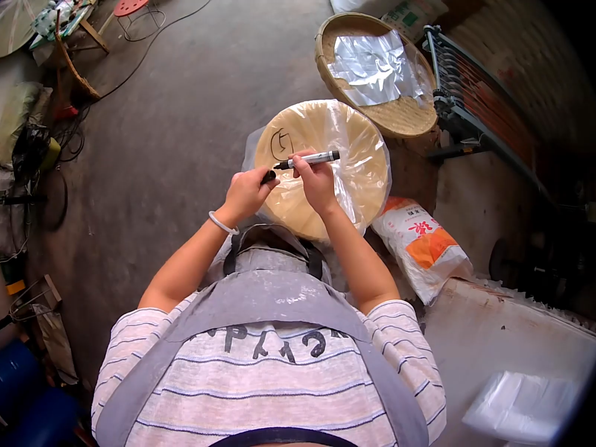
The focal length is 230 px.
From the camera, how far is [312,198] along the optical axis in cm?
39.7

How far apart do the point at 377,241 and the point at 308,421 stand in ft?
4.935

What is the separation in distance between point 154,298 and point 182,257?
3.42 inches

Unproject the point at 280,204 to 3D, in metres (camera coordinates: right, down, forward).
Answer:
(-0.042, -0.046, 0.552)

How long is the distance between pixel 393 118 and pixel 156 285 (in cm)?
122.5

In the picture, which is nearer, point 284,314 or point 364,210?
point 284,314

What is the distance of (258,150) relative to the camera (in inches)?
21.53

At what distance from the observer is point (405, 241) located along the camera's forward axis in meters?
1.097

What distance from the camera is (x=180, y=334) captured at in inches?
7.98

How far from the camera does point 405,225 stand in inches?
45.11

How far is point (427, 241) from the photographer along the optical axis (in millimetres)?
986

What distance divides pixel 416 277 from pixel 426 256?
0.371 feet

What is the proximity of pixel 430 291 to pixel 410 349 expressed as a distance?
91.3 centimetres

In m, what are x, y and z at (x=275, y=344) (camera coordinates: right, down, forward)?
(-0.019, 0.116, 0.198)

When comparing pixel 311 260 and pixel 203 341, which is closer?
pixel 203 341

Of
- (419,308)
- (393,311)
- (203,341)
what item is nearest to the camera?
(203,341)

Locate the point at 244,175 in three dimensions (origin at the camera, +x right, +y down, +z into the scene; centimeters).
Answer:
(-9.9, -9.2, 42.1)

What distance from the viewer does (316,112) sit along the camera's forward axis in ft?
1.788

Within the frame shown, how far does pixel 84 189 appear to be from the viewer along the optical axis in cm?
106.3

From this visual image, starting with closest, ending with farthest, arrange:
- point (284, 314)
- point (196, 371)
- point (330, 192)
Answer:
1. point (196, 371)
2. point (284, 314)
3. point (330, 192)

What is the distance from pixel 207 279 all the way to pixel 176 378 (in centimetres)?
29.0

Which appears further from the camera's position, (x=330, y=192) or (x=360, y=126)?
(x=360, y=126)

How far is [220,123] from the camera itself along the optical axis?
1.206 m
